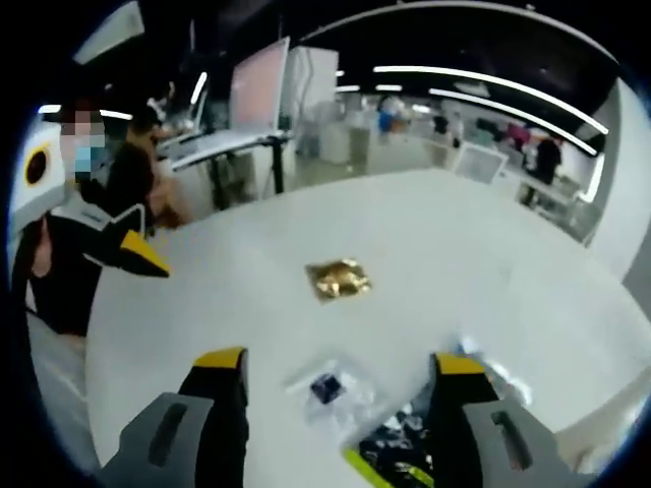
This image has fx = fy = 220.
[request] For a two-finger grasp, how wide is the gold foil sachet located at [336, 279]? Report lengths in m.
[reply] 0.063 m
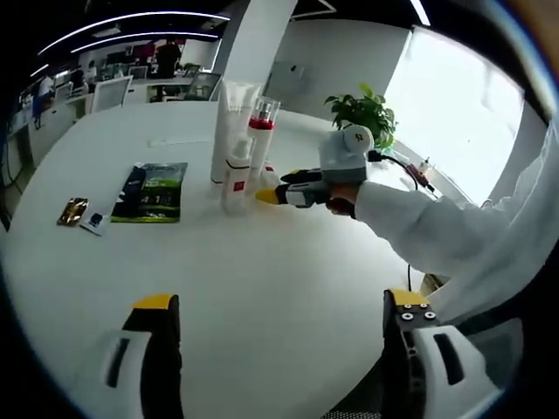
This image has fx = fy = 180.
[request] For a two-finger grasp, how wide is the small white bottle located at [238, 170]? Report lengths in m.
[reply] 0.030 m
